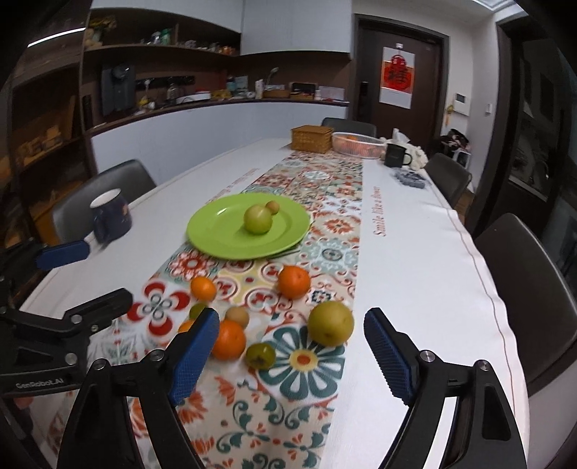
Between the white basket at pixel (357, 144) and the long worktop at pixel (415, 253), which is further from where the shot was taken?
the white basket
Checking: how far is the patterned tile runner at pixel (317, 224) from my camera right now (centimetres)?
approx. 41.6 centimetres
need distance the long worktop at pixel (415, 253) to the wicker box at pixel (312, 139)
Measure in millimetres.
approx. 698 millimetres
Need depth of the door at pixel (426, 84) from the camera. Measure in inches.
approx. 58.6 inches
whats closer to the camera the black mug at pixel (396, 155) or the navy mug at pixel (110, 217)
the navy mug
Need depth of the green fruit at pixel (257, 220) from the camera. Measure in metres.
approx. 0.359 metres
